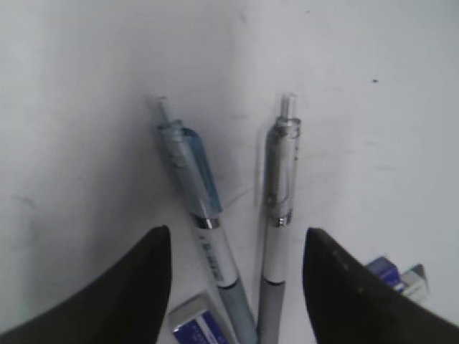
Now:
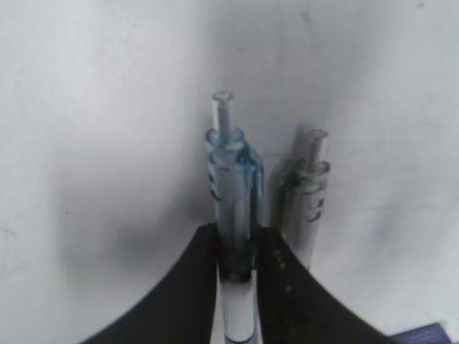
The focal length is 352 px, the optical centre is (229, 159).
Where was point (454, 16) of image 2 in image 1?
[336, 11]
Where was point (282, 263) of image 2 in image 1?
on the gripper
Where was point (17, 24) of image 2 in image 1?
[53, 16]
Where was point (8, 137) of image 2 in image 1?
[36, 108]
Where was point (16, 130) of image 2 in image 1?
[43, 102]
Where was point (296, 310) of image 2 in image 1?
on the gripper
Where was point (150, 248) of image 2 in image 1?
[149, 204]
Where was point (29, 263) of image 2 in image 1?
[41, 231]
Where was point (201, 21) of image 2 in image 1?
[184, 15]
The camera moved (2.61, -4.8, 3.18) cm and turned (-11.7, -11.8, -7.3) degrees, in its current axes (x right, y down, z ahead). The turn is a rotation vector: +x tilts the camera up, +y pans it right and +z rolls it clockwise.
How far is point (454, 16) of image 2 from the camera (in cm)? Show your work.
In image 1: (336, 11)
Lens distortion: small
Without the rotation = (336, 11) rotated by (11.7, 11.8, 7.3) degrees = (470, -81)
Shift in y = -81 − 16 = -97 px
Pixels from centre = -81 − 159 = -240 px
Depth = (focal length × move down − pixels from centre × move ahead) / shift = (352 × (-4.8) − (-240) × 3.18) / (-97) = (-1689.6 − (-763.2)) / (-97) = -926.4 / (-97) = 9.6 cm
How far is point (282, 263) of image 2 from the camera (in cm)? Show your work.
In image 1: it moves with the camera, so can't triangulate
Depth by eye ≈ 9.2 cm
